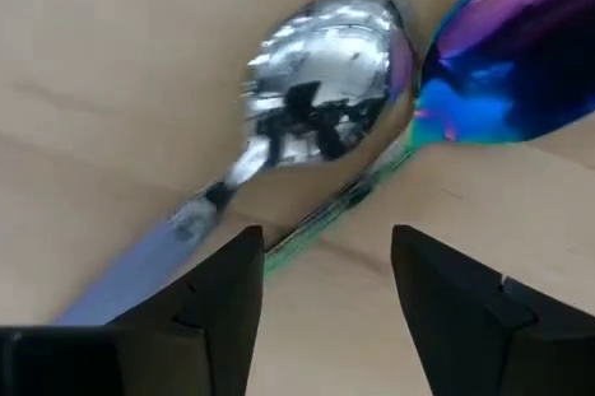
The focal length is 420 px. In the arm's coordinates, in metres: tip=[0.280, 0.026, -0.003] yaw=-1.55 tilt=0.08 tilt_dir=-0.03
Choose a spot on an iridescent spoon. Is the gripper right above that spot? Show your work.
Iridescent spoon: at (585, 12)
Spot straight below the gripper: (331, 224)
Gap right in the picture ≈ 0.052 m
Gap up in the picture ≈ 0.057 m
Picture right, in the arm's axes = (cos(yaw), sin(yaw)) = (cos(-1.55), sin(-1.55)) = (0.021, -1.000)
Picture up, in the arm's axes = (-sin(yaw), cos(yaw)) = (1.000, 0.021)
Move = gap right * picture right + gap up * picture up = 0.052 * (0.021, -1.000) + 0.057 * (1.000, 0.021) = (0.058, -0.051) m
Goal = tip + move = (0.280, 0.026) + (0.058, -0.051) = (0.338, -0.025) m
Distance to move = sqrt(0.058^2 + (-0.051)^2) = 0.077 m
Lined up (within 0.02 m)? 0.077 >= 0.02, so no
